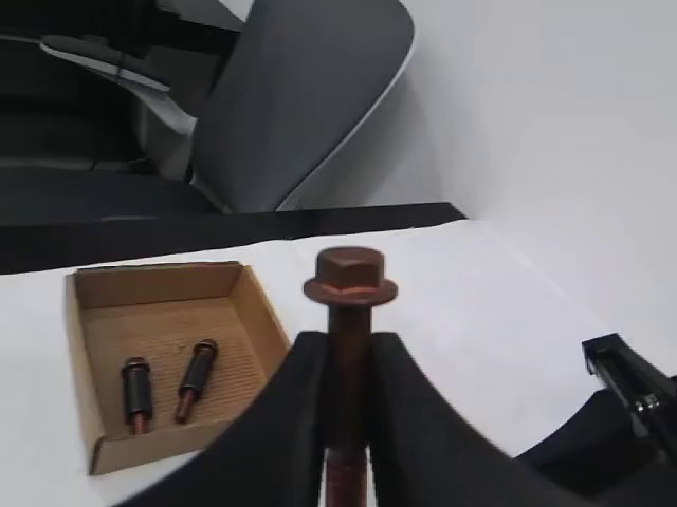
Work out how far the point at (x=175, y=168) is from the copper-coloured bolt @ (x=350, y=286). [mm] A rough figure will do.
That's roughly 1667 mm.
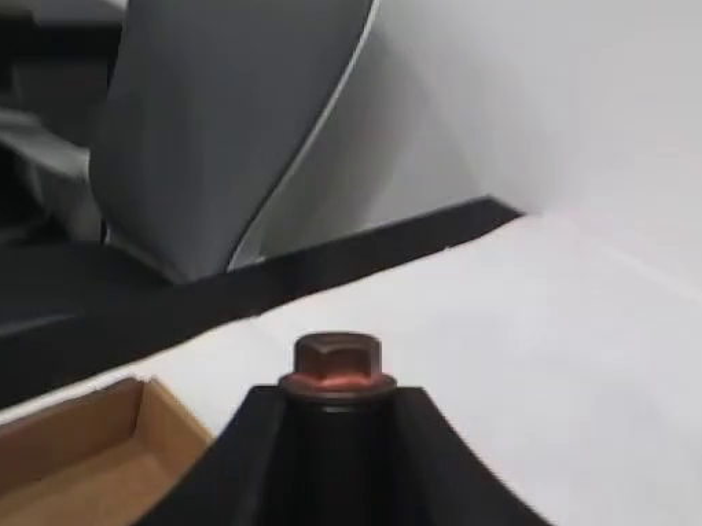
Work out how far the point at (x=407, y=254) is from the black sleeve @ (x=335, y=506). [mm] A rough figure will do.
That's roughly 517 mm.
